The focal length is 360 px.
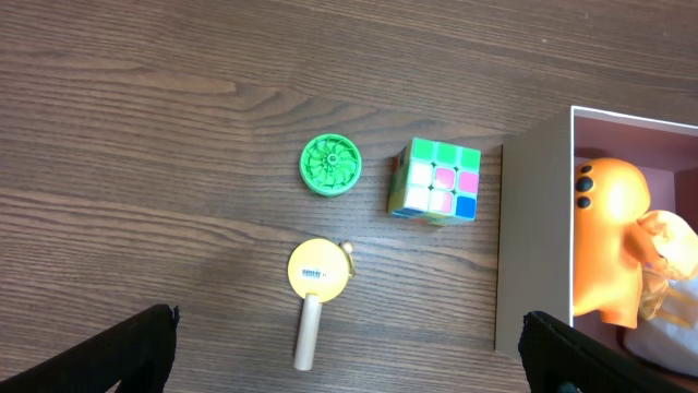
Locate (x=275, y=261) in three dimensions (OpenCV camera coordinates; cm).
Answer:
(-6.3, 5.4, 29.7)

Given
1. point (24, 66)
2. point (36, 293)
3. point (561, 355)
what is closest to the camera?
point (561, 355)

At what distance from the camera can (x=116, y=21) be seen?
0.313m

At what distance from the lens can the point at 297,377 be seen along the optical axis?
0.285 m

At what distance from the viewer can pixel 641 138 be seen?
286 millimetres

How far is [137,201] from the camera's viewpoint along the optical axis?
0.290 meters

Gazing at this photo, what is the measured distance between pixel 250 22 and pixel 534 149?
11.01 inches

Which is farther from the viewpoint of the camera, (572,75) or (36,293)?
(572,75)

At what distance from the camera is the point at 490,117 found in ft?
1.135

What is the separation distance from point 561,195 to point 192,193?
0.944 ft

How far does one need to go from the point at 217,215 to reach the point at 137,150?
8.8 centimetres

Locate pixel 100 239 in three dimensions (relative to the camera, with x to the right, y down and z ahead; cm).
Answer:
(-20.1, 3.4, 28.2)

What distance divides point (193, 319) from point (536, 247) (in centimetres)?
27.4

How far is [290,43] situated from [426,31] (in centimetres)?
13.6

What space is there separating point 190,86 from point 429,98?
0.720 ft

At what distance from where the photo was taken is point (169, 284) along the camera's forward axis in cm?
28.3

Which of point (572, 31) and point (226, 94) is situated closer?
point (226, 94)

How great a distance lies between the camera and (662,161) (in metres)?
0.328

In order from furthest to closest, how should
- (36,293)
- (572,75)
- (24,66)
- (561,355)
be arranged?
(572,75)
(24,66)
(36,293)
(561,355)

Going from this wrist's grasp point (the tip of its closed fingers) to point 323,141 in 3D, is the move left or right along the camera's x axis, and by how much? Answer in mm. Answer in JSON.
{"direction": "left", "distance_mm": 22}

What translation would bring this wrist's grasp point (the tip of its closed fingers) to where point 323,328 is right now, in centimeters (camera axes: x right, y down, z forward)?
(-2.2, 7.5, 19.8)

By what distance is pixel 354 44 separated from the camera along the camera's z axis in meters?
0.340

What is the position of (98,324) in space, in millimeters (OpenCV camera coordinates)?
(-195, 99, 272)

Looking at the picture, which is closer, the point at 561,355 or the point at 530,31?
the point at 561,355

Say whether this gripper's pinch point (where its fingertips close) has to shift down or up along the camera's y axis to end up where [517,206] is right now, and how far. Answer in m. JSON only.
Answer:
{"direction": "up", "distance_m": 0.026}

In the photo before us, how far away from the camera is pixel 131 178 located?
0.961 ft

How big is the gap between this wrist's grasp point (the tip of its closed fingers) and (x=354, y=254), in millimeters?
212
